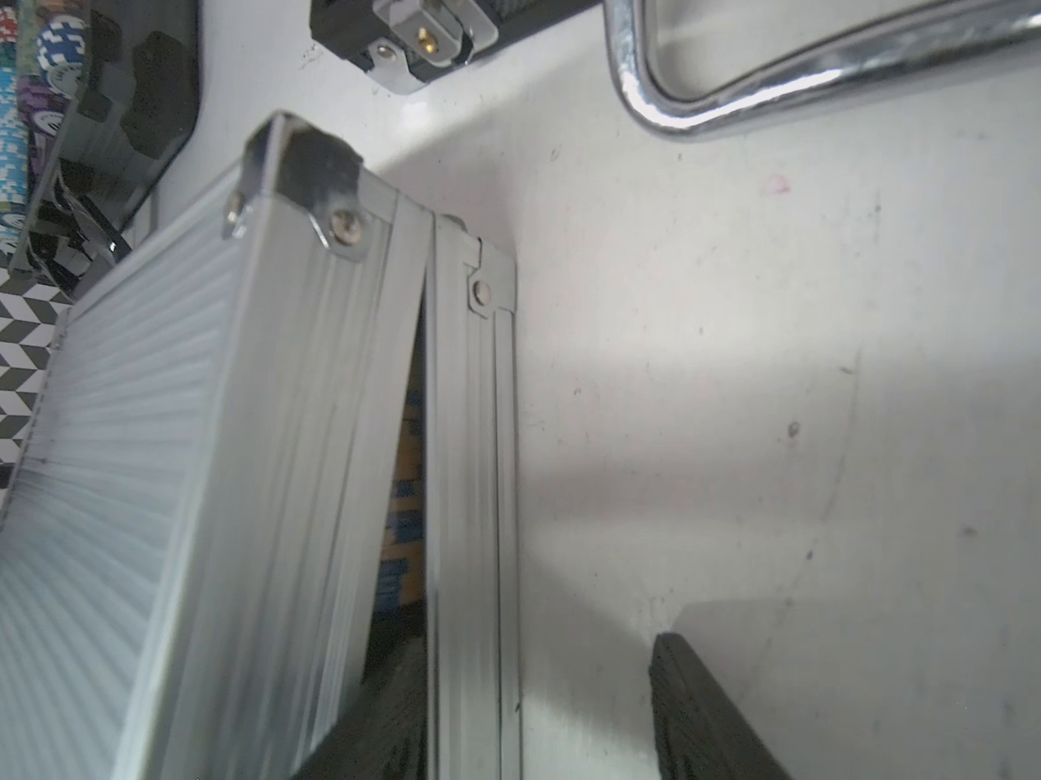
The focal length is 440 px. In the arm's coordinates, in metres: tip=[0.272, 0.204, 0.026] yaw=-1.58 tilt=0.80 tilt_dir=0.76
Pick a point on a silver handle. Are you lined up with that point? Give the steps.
Silver handle: at (931, 36)
Spot straight below the gripper: (567, 619)
Offset right in the picture ~ 0.069 m
Offset up in the picture ~ 0.101 m
Picture right, in the arm's axes = (cos(yaw), sin(yaw)) = (cos(-1.58), sin(-1.58)) = (-0.009, -1.000)
Picture up, in the arm's axes = (-sin(yaw), cos(yaw)) = (1.000, -0.009)
Move = offset right * picture right + offset up * picture up = 0.069 * (-0.009, -1.000) + 0.101 * (1.000, -0.009) = (0.100, -0.070) m
New position = tip + move = (0.272, 0.204) + (0.100, -0.070) = (0.372, 0.134) m
Distance to move = sqrt(0.100**2 + (-0.070)**2) = 0.122 m
Lined up (within 0.02 m)? 0.122 >= 0.02, so no
